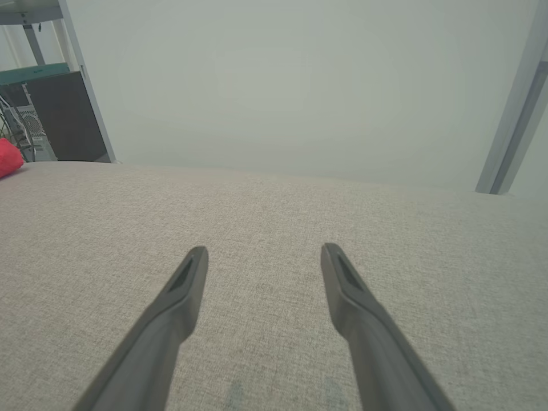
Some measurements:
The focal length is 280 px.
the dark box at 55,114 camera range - 135.7cm.
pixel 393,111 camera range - 58.7cm.
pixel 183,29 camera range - 62.5cm.
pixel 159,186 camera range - 35.0cm.
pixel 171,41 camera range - 64.4cm.
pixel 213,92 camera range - 67.3cm.
